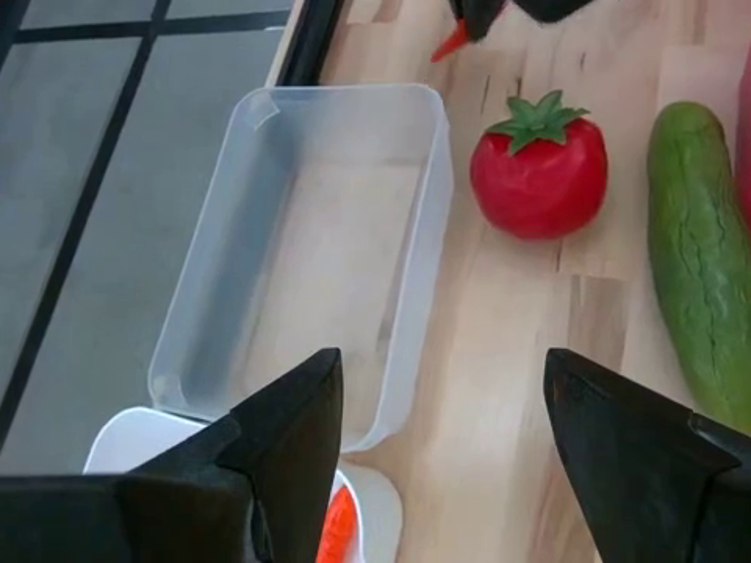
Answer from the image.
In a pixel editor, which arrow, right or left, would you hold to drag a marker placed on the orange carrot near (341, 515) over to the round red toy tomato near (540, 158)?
right
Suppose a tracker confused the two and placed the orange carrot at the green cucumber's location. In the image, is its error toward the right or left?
right
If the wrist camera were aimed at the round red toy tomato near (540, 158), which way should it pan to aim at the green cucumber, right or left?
right
